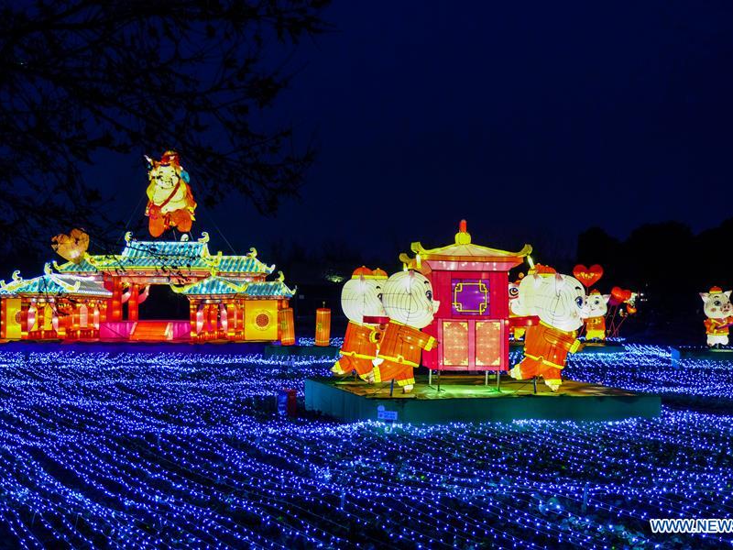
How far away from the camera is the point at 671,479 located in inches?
278

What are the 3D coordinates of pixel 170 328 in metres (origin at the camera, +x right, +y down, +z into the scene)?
(-5.69, 1.56, 23.75)

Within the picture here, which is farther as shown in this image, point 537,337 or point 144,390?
point 144,390

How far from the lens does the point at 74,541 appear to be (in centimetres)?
554

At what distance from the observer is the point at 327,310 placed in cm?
2202

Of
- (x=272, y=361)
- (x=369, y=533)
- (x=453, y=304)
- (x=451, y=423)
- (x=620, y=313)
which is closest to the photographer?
(x=369, y=533)

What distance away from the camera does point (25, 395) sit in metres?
13.0

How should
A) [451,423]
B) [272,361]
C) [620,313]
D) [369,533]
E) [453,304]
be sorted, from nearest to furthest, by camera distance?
[369,533], [451,423], [453,304], [272,361], [620,313]

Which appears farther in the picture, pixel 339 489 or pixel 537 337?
pixel 537 337

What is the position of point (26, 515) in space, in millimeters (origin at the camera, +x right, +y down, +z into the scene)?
(-2530, 1789, 6089)

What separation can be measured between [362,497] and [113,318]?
1888 cm

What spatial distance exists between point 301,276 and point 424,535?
47353 mm

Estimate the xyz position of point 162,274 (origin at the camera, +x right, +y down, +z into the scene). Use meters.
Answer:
(-5.43, -0.01, 21.76)

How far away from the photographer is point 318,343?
22060 millimetres

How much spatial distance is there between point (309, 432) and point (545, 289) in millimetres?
3983

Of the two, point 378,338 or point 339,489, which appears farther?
point 378,338

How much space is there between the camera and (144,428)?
9.78 m

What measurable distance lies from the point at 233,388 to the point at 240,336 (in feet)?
29.2

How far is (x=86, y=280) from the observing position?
2279 centimetres

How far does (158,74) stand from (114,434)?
669cm

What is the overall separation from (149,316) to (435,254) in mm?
27833

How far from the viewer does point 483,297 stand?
40.2 ft

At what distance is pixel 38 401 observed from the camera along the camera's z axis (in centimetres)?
1231
